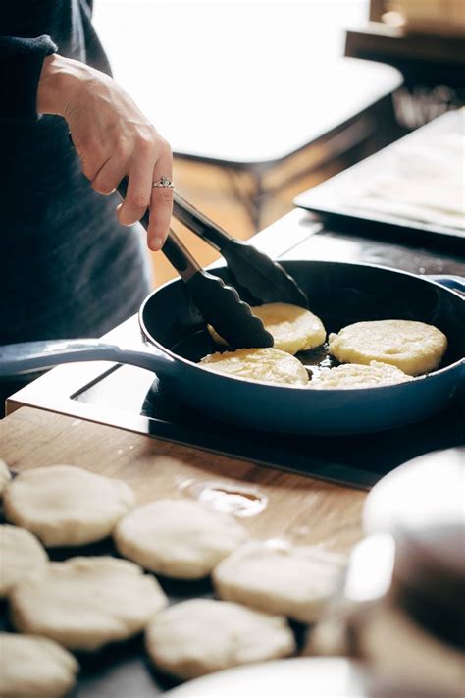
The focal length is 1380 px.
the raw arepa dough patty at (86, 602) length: 3.5 inches
